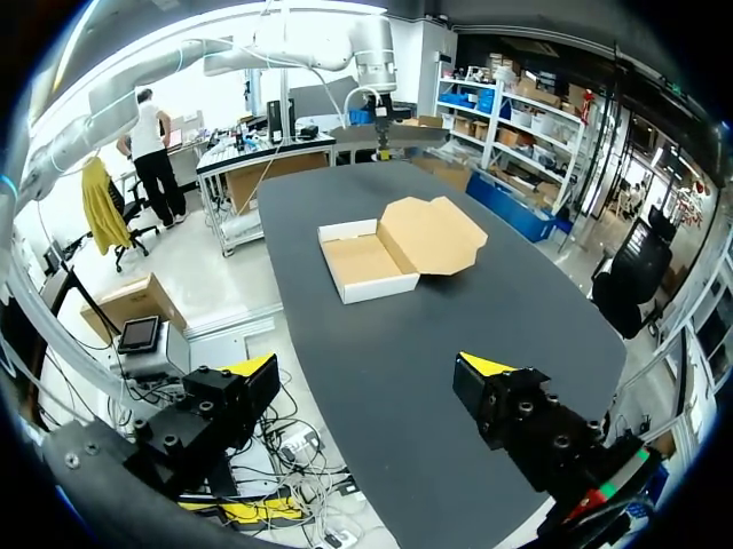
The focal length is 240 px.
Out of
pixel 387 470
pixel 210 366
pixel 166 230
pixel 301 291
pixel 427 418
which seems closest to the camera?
pixel 387 470

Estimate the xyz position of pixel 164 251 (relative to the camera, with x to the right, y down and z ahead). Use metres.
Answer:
(-1.971, -0.232, 1.691)

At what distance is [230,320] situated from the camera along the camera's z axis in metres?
1.209

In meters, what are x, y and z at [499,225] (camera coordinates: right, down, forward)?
(0.418, -0.158, 0.679)

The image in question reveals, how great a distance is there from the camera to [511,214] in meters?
2.201

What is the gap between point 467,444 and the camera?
0.815 feet

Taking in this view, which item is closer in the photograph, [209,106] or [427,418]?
[427,418]

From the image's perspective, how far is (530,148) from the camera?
2.051 m

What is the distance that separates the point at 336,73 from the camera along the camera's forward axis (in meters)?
2.491

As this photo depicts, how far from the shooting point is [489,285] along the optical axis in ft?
1.567

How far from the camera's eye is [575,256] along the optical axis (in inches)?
77.51

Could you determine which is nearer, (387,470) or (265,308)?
(387,470)

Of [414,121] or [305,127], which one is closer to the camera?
[305,127]

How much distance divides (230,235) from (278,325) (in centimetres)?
85.5

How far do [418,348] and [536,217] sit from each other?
7.651 ft

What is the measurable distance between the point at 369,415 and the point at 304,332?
0.553 ft

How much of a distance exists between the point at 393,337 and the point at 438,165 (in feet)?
7.855

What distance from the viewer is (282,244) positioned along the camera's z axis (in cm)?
53.7

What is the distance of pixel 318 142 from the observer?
1440 mm

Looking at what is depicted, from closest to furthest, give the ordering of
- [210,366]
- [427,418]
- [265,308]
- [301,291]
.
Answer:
1. [427,418]
2. [301,291]
3. [210,366]
4. [265,308]

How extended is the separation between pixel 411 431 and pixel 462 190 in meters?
2.487

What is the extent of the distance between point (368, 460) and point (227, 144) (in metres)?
2.099

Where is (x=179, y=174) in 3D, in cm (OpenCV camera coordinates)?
(-271.1, -144.0, 241.8)
